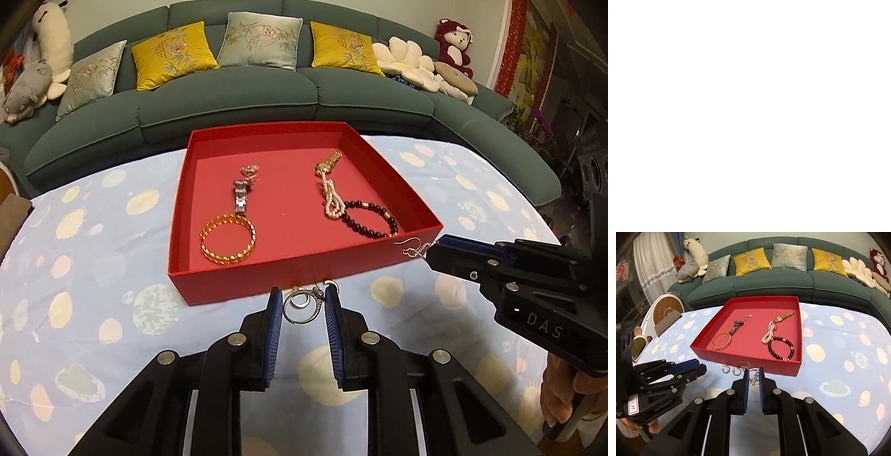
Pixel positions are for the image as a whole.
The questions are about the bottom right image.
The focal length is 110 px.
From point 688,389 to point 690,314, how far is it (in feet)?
1.494

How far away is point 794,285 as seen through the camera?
27.74 inches

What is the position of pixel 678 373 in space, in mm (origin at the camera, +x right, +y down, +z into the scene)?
(-101, 40, 112)

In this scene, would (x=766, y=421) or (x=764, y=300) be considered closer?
(x=766, y=421)

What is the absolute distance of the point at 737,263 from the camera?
1026 millimetres

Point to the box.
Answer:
[746,359]

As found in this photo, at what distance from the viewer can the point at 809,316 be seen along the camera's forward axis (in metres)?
0.286

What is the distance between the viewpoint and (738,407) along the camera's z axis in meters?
0.066

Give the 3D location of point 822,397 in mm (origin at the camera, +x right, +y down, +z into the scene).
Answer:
(119, 92, 136)

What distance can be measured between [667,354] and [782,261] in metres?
1.283

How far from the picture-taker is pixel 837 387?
137 mm

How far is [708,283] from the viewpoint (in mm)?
1093

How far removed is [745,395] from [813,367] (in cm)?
15.7

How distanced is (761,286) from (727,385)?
32.37 inches

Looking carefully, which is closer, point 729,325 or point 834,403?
point 834,403

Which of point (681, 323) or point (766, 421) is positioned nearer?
point (766, 421)

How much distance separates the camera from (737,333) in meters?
0.291

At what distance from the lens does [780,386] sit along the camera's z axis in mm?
171
